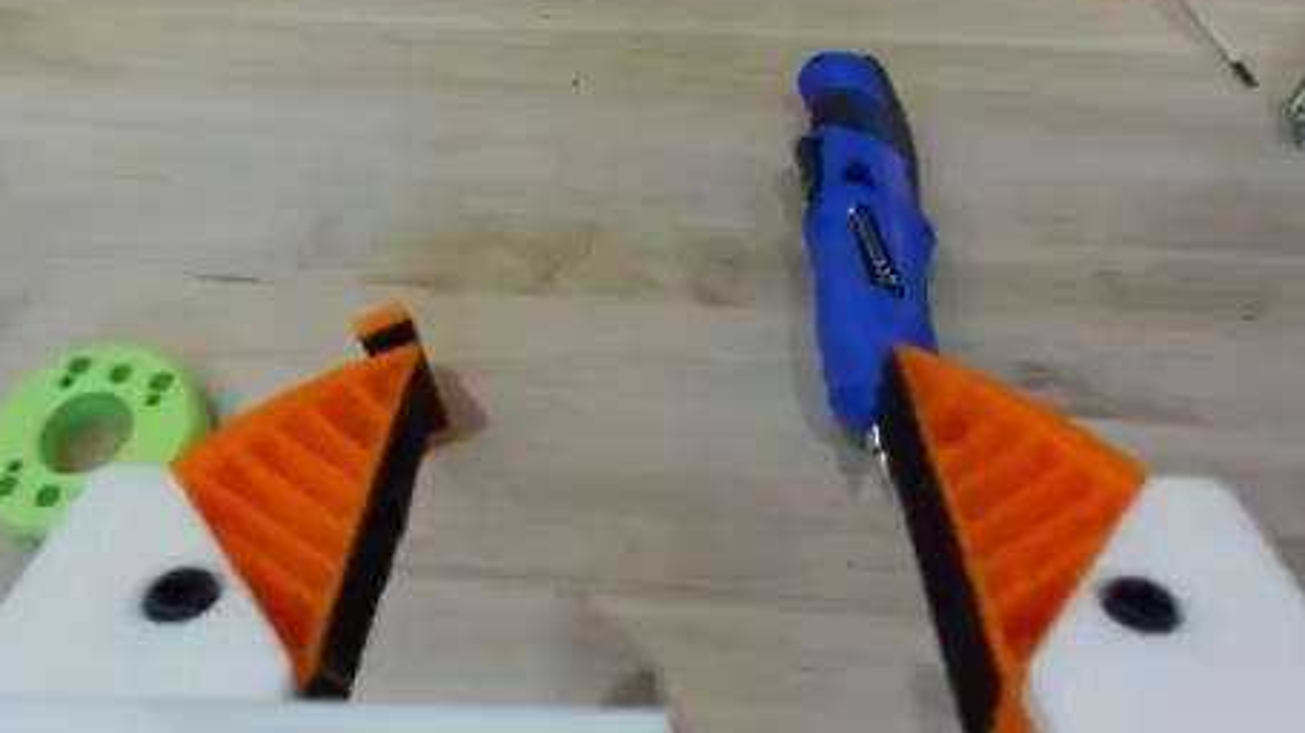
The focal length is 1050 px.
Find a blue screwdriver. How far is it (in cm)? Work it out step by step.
Pixel: (868, 236)
Opposite edges: (812, 250), (932, 236)
Span in pixels = sqrt((932 - 812)**2 + (250 - 236)**2) = 121 px
Real span ~ 5.1 cm
Depth = focal length * real span / span in pixels = 1050 * 5.1 / 121 = 44.3 cm
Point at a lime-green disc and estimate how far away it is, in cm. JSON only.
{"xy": [118, 387], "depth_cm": 43.8}
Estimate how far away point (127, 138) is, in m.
0.549
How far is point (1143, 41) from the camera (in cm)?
56.0
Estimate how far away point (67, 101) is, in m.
0.567
